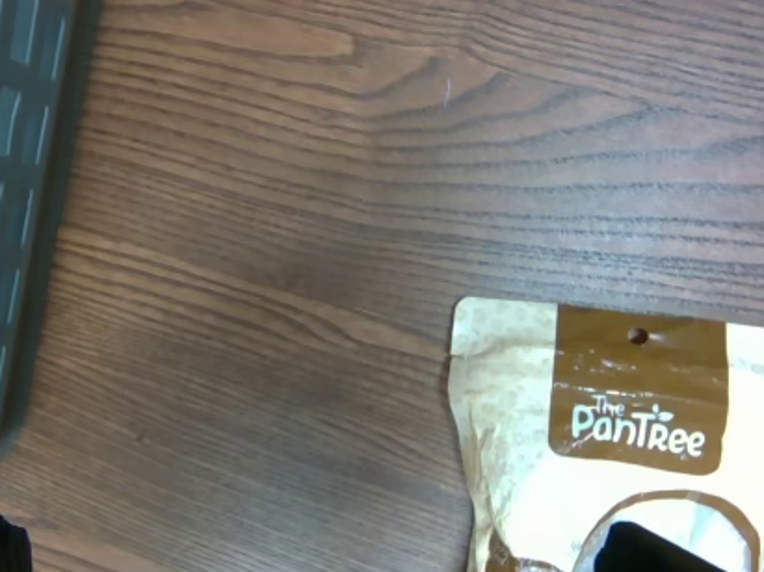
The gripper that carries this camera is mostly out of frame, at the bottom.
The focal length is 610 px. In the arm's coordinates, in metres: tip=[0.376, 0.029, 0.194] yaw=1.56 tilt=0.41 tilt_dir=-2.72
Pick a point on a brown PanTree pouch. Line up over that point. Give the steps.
Brown PanTree pouch: pixel (644, 418)
Spot straight below the gripper: (378, 372)
Error right in the picture ≈ 0.110 m
Error up in the picture ≈ -0.012 m
Picture right, in the arm's axes = (cos(yaw), sin(yaw)) = (cos(1.56), sin(1.56)) = (0.011, 1.000)
Picture up, in the arm's axes = (-sin(yaw), cos(yaw)) = (-1.000, 0.011)
Move = error right × picture right + error up × picture up = 0.110 × (0.011, 1.000) + (-0.012) × (-1.000, 0.011) = (0.013, 0.110) m
Target = tip + move = (0.376, 0.029) + (0.013, 0.110) = (0.389, 0.139) m
Distance to move = √(0.013² + 0.110²) = 0.111 m
Already lined up (within 0.02 m)? 0.111 ≥ 0.02, so no
